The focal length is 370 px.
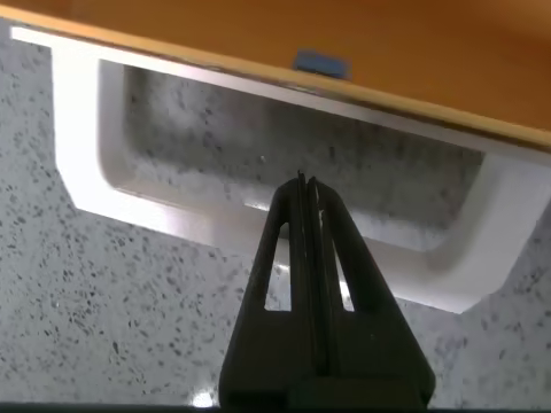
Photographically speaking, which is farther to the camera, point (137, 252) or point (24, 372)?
point (24, 372)

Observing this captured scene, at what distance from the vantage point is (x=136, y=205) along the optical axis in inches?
5.50

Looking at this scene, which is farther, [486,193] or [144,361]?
[144,361]

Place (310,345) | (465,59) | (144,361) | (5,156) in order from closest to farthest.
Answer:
(310,345) → (465,59) → (5,156) → (144,361)

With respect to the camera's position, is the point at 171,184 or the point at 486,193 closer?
the point at 486,193

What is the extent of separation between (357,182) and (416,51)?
52mm

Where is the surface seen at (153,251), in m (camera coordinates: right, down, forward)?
(-0.057, 0.021, 0.174)

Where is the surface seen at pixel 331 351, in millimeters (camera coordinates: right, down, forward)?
(10, 27, 69)

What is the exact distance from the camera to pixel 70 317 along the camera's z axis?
0.195 m

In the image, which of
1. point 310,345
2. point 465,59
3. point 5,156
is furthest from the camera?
point 5,156

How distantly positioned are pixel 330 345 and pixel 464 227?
0.292 feet

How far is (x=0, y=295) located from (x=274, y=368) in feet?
0.649

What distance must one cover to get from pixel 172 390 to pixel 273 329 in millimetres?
155

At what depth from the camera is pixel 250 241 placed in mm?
137

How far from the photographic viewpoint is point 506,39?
0.119m

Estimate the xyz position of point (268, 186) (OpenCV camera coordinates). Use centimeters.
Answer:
(-0.3, -0.8, 15.5)

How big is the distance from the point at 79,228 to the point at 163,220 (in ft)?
0.204

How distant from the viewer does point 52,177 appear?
170 mm

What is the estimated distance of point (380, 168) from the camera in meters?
0.145

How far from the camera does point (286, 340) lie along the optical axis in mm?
73

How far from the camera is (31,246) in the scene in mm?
184

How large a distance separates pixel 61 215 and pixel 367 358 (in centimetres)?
16.1

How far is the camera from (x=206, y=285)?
175mm
